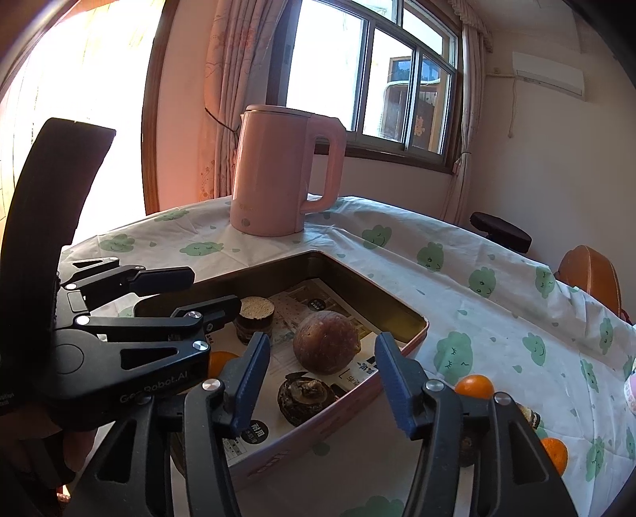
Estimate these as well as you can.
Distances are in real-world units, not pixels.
Q1. Give me the direct distance from pixel (x=365, y=462) to pixel (x=284, y=451).
A1. Approx. 6.1 centimeters

Q2. How far is pixel (x=373, y=107) from me, looking through this camera?
A2. Approx. 129.9 centimeters

Q3. How far into the scene is pixel (x=394, y=90), counting from the camera?
A3. Approx. 130.9 centimeters

Q4. I need to know which of pixel (x=365, y=462) and pixel (x=320, y=109) is farther from the camera.
A4. Pixel (x=320, y=109)

Q5. How far away does pixel (x=284, y=451) sit from the point where this was shot?
A5. Approx. 9.9 centimeters

